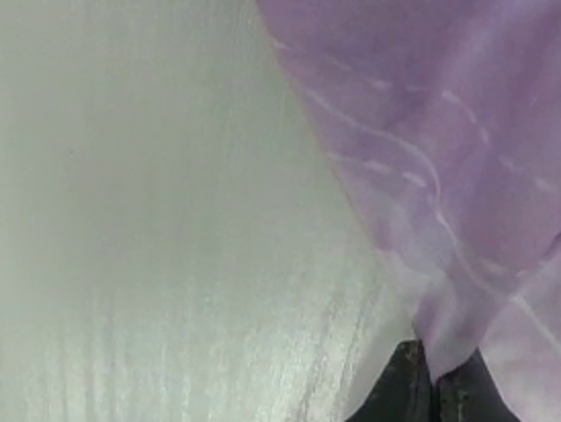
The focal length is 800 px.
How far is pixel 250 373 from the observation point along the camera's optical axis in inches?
6.13

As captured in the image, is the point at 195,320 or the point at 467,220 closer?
the point at 467,220

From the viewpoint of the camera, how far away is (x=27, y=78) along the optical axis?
0.429ft

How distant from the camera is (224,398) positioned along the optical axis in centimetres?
16.1

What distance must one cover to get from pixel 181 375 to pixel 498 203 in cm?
7.3

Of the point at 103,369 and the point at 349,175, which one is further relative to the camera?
the point at 103,369

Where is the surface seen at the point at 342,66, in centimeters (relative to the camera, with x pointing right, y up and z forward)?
(0.9, 2.0, 11.5)

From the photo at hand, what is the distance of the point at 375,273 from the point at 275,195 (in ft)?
0.071

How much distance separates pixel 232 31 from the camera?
0.118 meters

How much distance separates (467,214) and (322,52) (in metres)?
0.034

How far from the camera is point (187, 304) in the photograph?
149mm

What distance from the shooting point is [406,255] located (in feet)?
0.432

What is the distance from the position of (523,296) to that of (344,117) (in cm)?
4.4

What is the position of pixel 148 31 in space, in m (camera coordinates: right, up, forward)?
(-0.018, 0.025, 0.121)

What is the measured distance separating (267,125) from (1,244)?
5.7 centimetres

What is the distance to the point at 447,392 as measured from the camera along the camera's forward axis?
0.111 metres

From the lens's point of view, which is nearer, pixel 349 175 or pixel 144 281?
pixel 349 175

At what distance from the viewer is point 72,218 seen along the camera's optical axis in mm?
143

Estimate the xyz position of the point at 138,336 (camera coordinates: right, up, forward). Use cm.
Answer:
(-2.6, -2.4, 15.6)

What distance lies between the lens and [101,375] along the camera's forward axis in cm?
16.4

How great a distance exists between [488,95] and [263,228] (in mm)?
44
